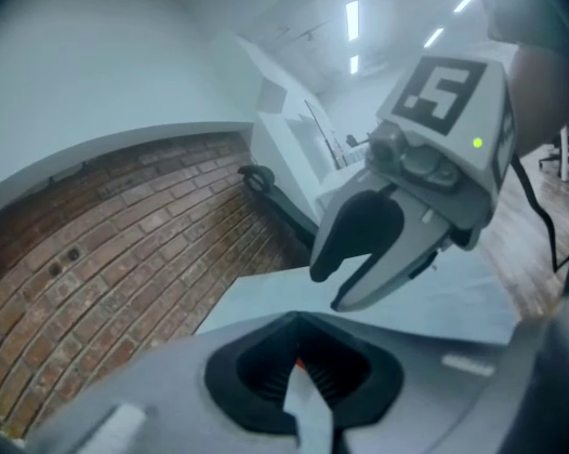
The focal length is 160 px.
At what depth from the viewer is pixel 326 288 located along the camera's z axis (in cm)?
39.1

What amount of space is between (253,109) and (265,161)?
1.140 ft

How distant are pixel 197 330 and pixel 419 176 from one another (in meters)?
0.690

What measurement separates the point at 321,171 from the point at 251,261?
5.561 feet

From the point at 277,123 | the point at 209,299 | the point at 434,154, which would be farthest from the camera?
the point at 277,123

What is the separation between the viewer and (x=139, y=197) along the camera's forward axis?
0.462m

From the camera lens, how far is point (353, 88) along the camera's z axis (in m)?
3.493

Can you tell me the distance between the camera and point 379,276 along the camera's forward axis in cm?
9.2

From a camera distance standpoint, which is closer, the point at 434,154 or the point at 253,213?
the point at 434,154

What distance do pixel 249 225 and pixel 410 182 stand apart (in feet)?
2.701

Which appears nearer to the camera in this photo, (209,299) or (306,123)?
(209,299)

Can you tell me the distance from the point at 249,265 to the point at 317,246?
2.243ft

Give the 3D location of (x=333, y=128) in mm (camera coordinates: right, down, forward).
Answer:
(1368, -2811, 4126)

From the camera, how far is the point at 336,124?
406.6 centimetres

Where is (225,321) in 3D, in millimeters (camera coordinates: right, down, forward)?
(-191, 302, 463)

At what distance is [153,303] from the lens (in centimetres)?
40.9

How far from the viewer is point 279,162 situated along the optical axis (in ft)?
3.427

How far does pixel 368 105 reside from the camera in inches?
140.42

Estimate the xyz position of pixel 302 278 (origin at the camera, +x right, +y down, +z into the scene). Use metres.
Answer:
(0.054, 0.155, 0.477)

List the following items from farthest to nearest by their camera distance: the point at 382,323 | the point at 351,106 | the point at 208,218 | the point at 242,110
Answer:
the point at 351,106 → the point at 242,110 → the point at 208,218 → the point at 382,323

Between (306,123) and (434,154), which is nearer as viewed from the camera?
(434,154)

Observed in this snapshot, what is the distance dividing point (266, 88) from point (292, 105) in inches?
39.81

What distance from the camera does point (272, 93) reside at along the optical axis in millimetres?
942
